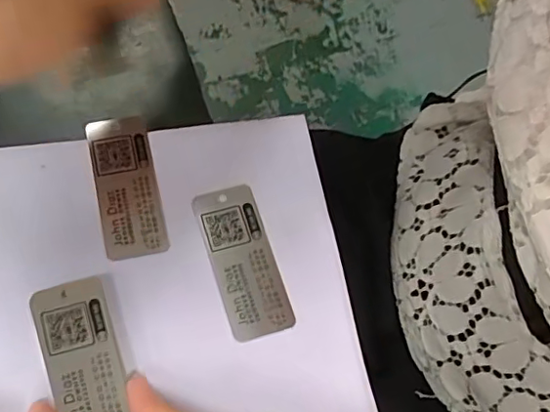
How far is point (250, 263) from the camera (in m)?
0.24
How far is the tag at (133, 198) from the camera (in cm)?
25.0
